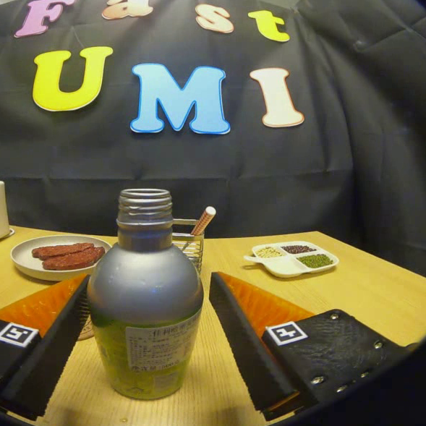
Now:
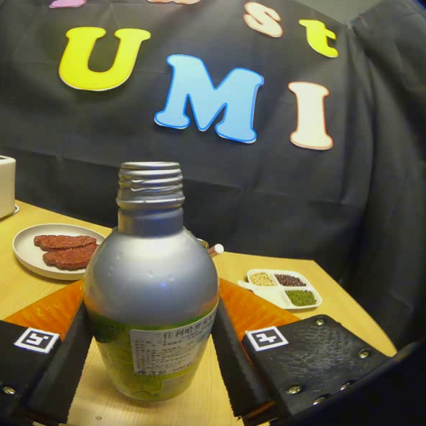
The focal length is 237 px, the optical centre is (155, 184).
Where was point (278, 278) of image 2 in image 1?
[285, 249]
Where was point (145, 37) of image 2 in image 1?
[109, 53]
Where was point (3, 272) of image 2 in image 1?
[3, 282]
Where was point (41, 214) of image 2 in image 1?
[37, 233]
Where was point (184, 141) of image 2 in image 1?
[162, 143]
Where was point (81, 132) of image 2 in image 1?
[63, 150]
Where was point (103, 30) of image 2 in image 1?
[68, 52]
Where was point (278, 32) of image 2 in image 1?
[229, 27]
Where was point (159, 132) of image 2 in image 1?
[137, 139]
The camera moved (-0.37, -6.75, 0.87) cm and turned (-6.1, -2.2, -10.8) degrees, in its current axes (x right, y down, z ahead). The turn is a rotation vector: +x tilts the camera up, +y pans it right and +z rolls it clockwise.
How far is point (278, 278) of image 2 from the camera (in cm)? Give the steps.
Match in image 1: (285, 249)
Lens distortion: too large to triangulate
Estimated depth ≈ 42.0 cm
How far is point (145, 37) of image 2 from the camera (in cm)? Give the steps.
Match in image 1: (109, 53)
Lens distortion: too large to triangulate
Estimated depth ≈ 66.4 cm
